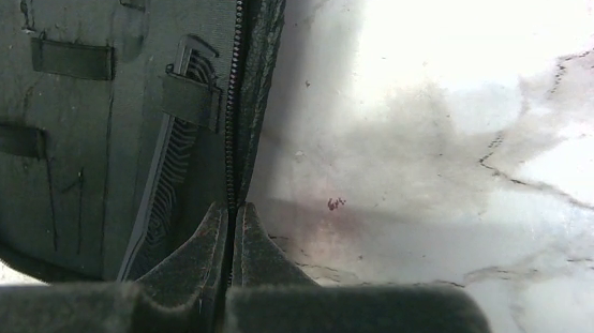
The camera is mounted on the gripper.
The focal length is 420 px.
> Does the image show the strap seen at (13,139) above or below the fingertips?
above
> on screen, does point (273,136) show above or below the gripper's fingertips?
above
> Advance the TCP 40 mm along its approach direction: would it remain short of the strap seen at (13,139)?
yes
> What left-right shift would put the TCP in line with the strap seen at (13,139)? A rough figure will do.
120 mm to the left
